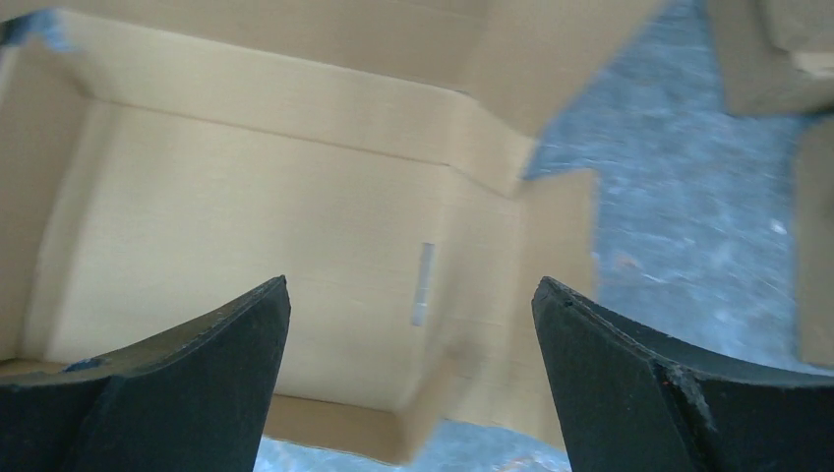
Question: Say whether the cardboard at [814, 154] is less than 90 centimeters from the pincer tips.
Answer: yes

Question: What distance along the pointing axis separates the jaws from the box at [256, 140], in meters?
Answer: 0.177 meters

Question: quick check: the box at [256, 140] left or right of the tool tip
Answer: left

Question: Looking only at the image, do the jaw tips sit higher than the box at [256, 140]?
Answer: no

